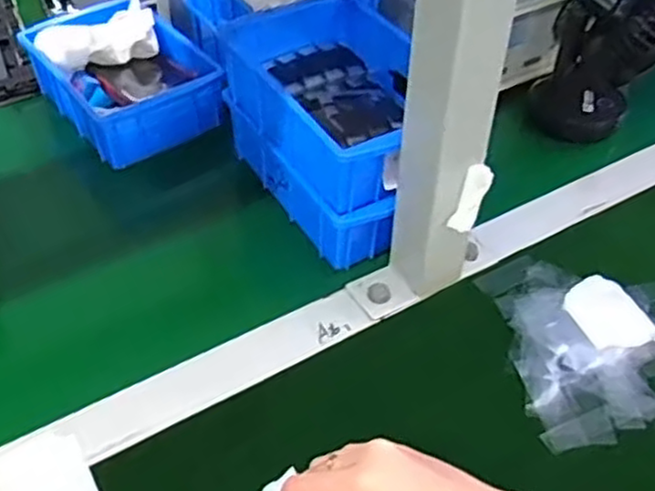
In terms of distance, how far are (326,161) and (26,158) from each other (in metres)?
0.407

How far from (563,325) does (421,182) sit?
0.160m

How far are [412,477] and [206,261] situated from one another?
0.478 m

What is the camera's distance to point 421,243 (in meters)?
0.528

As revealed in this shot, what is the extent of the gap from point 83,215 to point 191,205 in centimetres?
12.0

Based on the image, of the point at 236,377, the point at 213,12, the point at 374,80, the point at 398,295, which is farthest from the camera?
the point at 213,12

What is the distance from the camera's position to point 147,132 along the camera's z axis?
670 millimetres

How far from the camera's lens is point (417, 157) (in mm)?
487

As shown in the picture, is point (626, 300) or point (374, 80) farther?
point (374, 80)

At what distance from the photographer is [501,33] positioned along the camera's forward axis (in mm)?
419

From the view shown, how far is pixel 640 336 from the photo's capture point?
0.569m

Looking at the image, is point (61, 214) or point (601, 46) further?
point (61, 214)

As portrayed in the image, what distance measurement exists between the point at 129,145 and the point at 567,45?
0.425 metres

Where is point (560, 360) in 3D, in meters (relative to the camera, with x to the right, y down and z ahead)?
(0.165, 0.081, 0.530)

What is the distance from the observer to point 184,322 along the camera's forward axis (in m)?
0.821

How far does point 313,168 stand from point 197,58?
9.93 inches

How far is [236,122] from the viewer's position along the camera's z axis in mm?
645

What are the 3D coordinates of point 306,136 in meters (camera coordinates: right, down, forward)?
(-0.015, -0.079, 0.521)

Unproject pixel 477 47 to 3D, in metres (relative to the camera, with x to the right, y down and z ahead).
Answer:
(0.084, -0.112, 0.414)

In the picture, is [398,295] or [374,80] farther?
[374,80]

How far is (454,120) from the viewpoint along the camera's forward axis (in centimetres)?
44.7

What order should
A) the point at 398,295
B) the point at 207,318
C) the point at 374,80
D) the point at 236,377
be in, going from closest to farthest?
the point at 236,377, the point at 398,295, the point at 374,80, the point at 207,318

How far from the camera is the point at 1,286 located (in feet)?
2.537
